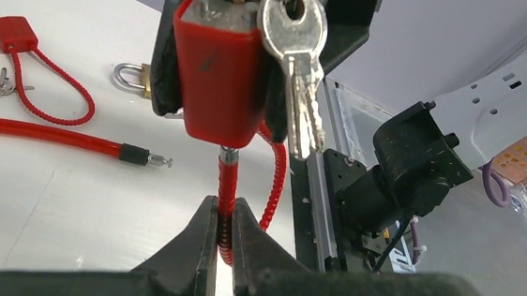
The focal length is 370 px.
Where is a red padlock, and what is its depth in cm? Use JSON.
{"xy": [217, 35], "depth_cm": 6.5}
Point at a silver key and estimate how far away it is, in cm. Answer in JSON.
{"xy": [296, 40], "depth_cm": 6.7}
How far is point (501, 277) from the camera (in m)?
0.52
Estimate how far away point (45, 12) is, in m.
0.42
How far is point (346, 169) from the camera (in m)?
0.49
